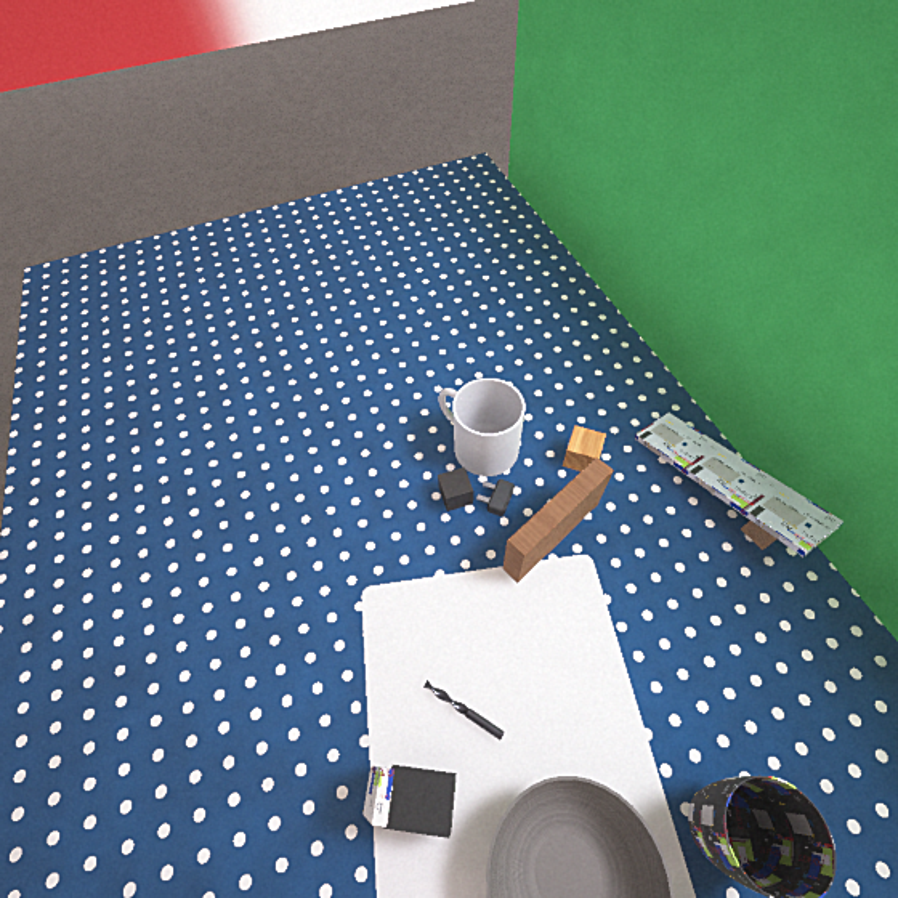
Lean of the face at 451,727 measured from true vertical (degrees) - 90 deg
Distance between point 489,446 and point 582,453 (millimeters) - 128 mm
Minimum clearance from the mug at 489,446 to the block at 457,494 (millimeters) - 16 mm
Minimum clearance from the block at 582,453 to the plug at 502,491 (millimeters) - 79 mm
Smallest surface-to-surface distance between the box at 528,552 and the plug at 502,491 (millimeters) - 49 mm
